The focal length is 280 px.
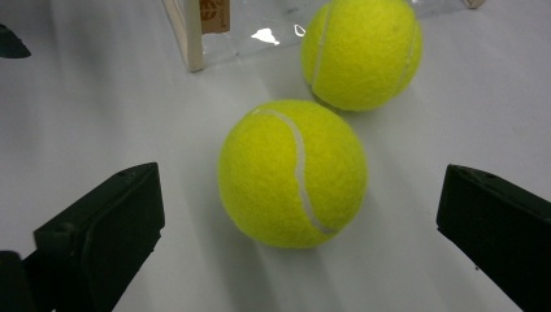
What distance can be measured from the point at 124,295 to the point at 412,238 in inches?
5.99

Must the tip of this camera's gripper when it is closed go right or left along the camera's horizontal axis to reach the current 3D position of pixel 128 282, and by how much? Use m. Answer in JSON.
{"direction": "left", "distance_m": 0.045}

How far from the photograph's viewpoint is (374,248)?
0.501ft

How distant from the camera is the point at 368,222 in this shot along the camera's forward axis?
15.8 centimetres

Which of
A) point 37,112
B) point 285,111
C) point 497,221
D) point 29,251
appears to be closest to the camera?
point 497,221

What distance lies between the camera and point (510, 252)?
0.07 m

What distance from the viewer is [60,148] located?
0.533 feet

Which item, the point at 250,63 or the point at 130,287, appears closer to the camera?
the point at 130,287

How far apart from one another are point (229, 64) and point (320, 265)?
0.14 m

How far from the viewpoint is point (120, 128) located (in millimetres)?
171

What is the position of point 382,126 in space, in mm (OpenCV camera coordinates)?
(71, -19, 185)

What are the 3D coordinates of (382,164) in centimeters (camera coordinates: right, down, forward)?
(6.6, 0.5, 17.4)

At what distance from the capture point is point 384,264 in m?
0.15

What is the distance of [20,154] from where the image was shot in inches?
6.28

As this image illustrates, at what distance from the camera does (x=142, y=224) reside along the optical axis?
0.248ft

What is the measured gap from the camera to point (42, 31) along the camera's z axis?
0.644 feet

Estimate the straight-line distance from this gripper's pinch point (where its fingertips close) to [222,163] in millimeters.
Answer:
31

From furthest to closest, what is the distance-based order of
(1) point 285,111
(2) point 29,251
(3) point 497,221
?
(2) point 29,251 > (1) point 285,111 > (3) point 497,221

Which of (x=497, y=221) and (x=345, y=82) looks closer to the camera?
(x=497, y=221)

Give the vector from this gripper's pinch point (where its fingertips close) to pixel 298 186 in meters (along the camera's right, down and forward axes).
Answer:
(-0.001, 0.004, -0.013)

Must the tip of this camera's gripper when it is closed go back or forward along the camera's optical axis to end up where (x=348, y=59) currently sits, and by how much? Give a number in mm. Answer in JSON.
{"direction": "forward", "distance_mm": 26}

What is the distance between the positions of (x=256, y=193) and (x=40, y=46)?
197mm

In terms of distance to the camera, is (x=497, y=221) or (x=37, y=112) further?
(x=37, y=112)

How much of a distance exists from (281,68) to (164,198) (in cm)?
11.6

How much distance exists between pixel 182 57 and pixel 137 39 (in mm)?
38

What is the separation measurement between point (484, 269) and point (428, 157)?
115mm

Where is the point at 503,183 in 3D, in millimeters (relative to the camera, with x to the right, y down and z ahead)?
(60, 8, 74)
